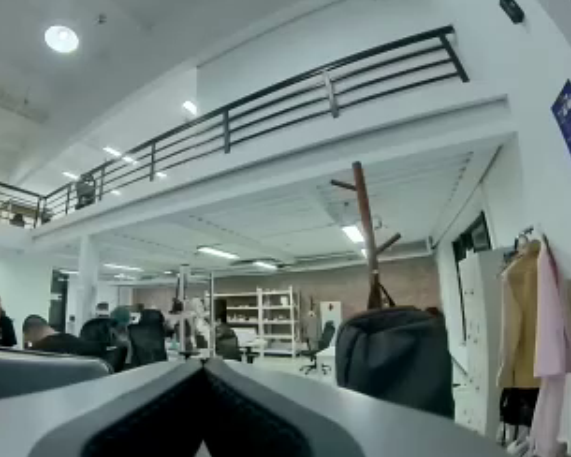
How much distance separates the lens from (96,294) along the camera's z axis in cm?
372.4

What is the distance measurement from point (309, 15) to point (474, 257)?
3.482 meters

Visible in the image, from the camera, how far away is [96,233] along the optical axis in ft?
12.196

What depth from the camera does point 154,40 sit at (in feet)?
13.063

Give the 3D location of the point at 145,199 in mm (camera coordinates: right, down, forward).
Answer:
(-1810, -383, 3352)

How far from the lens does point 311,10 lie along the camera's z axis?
3.331 m

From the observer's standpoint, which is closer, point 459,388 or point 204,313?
point 204,313

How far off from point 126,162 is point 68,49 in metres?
2.013

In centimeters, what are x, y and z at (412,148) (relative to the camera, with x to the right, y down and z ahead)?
(107.2, -64.6, 230.8)

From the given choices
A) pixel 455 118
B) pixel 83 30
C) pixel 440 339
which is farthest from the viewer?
pixel 83 30

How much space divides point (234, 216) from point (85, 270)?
2530 mm

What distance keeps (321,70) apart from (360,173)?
8.385 ft

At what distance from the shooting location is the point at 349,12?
311.8 centimetres

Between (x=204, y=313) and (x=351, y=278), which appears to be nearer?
(x=204, y=313)

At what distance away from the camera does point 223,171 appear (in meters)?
2.895

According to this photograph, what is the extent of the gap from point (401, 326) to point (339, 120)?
2.171 meters

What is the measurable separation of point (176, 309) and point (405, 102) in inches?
120.51

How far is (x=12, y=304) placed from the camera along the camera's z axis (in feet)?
13.967

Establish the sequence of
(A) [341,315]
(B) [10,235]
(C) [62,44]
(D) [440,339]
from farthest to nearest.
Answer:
1. (A) [341,315]
2. (B) [10,235]
3. (C) [62,44]
4. (D) [440,339]

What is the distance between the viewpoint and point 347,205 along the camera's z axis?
415.8cm

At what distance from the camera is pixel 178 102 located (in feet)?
15.169

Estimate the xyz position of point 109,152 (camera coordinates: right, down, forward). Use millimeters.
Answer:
(-4027, -1804, 5600)

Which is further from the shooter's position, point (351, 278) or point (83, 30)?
point (351, 278)
